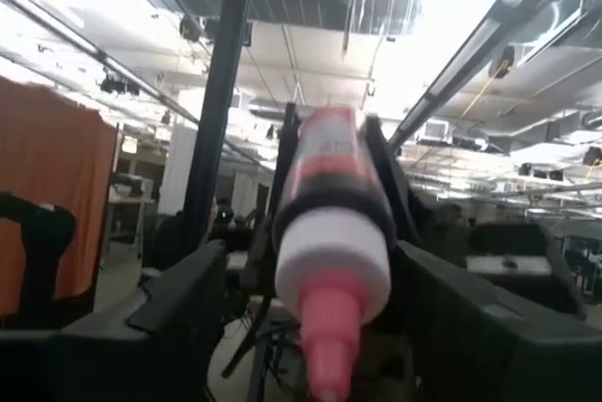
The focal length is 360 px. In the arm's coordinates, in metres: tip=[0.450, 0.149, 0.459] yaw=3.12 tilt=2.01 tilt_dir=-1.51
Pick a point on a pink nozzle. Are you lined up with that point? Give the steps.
Pink nozzle: pixel (332, 296)
Spot straight below the gripper: (313, 261)
Error right in the image ≈ 0.003 m
Error up in the image ≈ -0.026 m
Image right, in the arm's axes = (cos(yaw), sin(yaw)) = (cos(3.12), sin(3.12)) = (-1.000, 0.022)
Image up, in the arm's axes = (-sin(yaw), cos(yaw)) = (-0.022, -1.000)
Move = error right × image right + error up × image up = 0.003 × (-1.000, 0.022) + (-0.026) × (-0.022, -1.000) = (-0.002, 0.026) m
Goal = tip + move = (0.450, 0.149) + (-0.002, 0.026) = (0.448, 0.175) m
Distance to move = √((-0.002)² + 0.026²) = 0.026 m
Lined up (within 0.02 m)? 0.026 ≥ 0.02, so no
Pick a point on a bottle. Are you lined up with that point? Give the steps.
Bottle: pixel (332, 228)
Spot straight below the gripper: (313, 261)
Error right in the image ≈ 0.001 m
Error up in the image ≈ -0.020 m (as if seen from straight overhead; perspective puts the point's pixel above the landing spot)
Image right, in the arm's axes = (cos(yaw), sin(yaw)) = (cos(3.12), sin(3.12)) = (-1.000, 0.022)
Image up, in the arm's axes = (-sin(yaw), cos(yaw)) = (-0.022, -1.000)
Move = error right × image right + error up × image up = 0.001 × (-1.000, 0.022) + (-0.020) × (-0.022, -1.000) = (-0.001, 0.020) m
Goal = tip + move = (0.450, 0.149) + (-0.001, 0.020) = (0.449, 0.169) m
Distance to move = √((-0.001)² + 0.020²) = 0.02002 m
Lined up (within 0.02 m)? 0.02002 ≥ 0.02, so no
